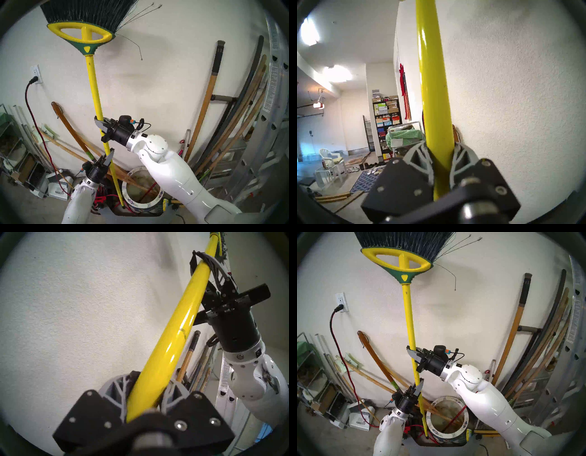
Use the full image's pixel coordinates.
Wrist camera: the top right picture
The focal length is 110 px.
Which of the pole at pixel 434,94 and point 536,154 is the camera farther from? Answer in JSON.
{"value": "point 536,154"}
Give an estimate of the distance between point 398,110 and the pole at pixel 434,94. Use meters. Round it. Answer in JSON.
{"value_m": 3.4}
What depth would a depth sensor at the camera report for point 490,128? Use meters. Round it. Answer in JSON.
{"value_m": 0.3}
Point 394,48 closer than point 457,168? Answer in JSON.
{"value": false}
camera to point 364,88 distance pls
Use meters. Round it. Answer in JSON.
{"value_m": 5.2}
